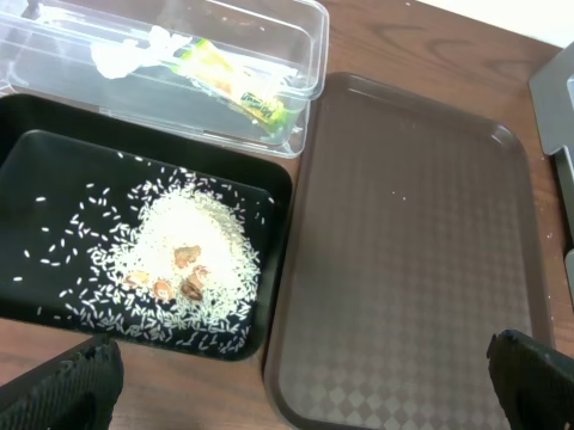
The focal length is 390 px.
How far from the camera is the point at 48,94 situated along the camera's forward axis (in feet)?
1.30

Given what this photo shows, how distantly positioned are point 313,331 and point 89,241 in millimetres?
216

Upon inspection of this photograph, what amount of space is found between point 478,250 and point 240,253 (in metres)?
0.27

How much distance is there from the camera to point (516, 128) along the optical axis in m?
0.54

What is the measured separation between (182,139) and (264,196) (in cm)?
9.8

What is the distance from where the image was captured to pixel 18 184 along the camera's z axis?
354 mm

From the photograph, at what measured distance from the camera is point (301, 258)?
0.39m

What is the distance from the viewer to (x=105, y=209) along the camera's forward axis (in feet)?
1.19

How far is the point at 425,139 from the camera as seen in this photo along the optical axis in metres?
0.49

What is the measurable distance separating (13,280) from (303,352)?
0.813 feet

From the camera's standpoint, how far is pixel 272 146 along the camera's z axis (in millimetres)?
430

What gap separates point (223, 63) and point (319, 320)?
0.967 ft

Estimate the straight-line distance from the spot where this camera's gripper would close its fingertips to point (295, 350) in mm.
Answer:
267

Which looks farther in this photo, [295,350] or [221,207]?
[221,207]

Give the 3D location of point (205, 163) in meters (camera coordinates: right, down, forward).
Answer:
(-0.081, -0.052, 0.390)

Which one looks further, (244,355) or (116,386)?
(244,355)

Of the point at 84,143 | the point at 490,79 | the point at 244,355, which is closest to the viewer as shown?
the point at 244,355

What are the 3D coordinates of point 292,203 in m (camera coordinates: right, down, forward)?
(0.006, -0.012, 0.399)

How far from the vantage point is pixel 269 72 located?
1.545ft

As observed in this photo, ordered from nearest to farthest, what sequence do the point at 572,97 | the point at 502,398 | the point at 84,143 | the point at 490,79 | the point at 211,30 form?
the point at 502,398 → the point at 84,143 → the point at 211,30 → the point at 572,97 → the point at 490,79

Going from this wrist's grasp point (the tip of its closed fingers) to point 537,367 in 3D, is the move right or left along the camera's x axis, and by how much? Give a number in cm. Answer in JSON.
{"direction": "right", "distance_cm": 4.5}

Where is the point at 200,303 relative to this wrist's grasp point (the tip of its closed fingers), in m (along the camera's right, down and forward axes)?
(-0.079, 0.045, 0.250)

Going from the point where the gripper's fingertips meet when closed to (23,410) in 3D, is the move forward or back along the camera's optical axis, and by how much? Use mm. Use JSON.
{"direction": "back", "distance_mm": 26}

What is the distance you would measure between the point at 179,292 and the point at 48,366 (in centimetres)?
27.3

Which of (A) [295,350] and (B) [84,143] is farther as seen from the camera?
(B) [84,143]

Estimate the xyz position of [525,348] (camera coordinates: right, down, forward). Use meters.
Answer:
(0.049, 0.028, 0.077)

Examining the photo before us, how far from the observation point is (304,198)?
1.358 ft
